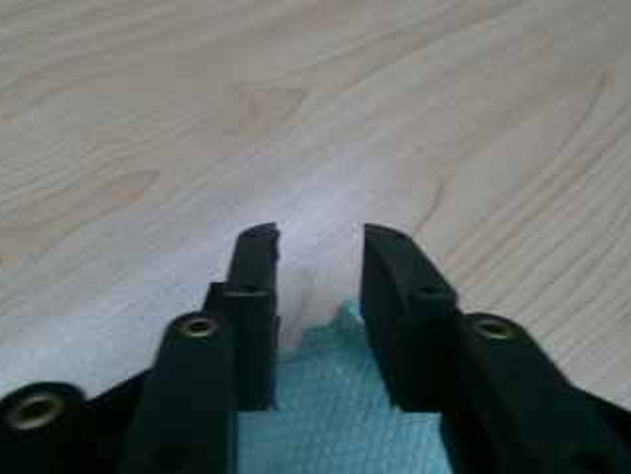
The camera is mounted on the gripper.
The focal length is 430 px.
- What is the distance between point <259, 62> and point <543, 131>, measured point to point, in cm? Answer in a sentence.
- The real-world distance between point <259, 62> and point <543, 131> is approximately 12.1 centimetres.
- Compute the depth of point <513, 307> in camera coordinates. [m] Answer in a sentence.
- The range from the camera to point <513, 307> is 0.144 metres.
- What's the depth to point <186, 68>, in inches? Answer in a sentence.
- Relative to the camera, point <186, 68> sits at a depth of 6.5 inches.
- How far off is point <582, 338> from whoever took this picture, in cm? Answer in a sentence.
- From the lens, point <582, 338> is about 14.4 centimetres away.
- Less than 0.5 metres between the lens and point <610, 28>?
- yes
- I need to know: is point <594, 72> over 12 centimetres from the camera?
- yes
